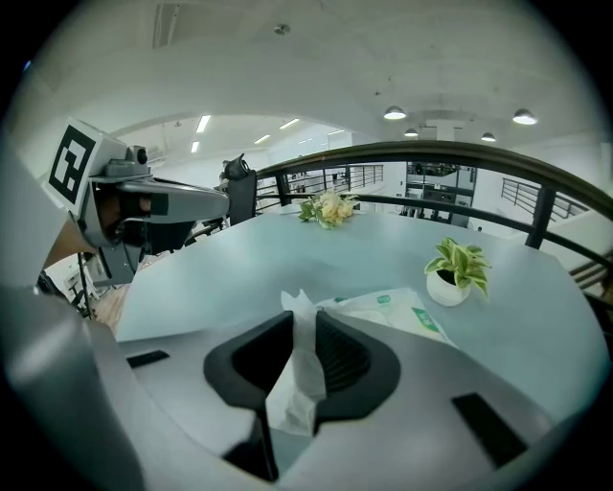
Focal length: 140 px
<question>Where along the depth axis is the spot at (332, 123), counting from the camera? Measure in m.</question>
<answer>I'd say 3.11 metres.</answer>
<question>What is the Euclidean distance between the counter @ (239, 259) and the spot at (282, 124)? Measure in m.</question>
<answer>Around 6.43 metres.</answer>
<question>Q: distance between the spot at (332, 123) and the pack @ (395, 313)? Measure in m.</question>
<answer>Just about 4.40 metres.</answer>
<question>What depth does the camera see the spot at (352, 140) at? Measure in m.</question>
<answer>Somewhere near 4.32 metres.</answer>
